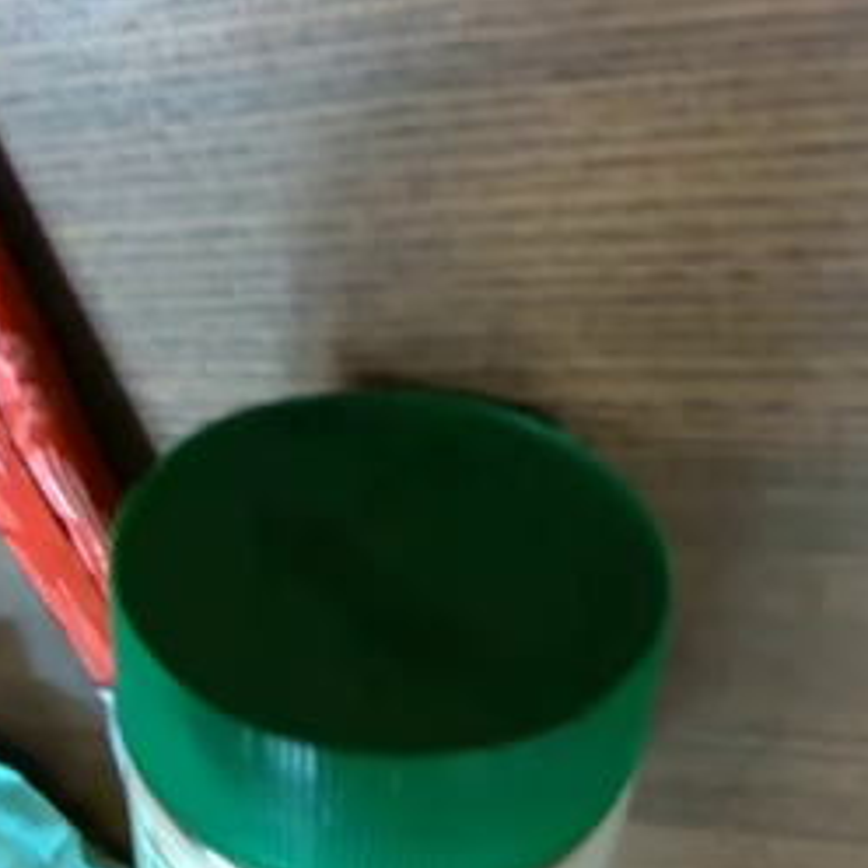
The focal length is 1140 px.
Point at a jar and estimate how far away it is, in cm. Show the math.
Pixel: (393, 565)
Edges: (117, 735), (642, 735)
Size in pixels = 642 − 117 = 525 px
Physical size ≈ 6.0 cm
Depth = focal length × physical size / size in pixels = 1140 × 6.0 / 525 = 13.0 cm
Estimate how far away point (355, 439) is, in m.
0.146
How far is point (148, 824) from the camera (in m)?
0.131
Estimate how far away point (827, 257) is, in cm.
13.8
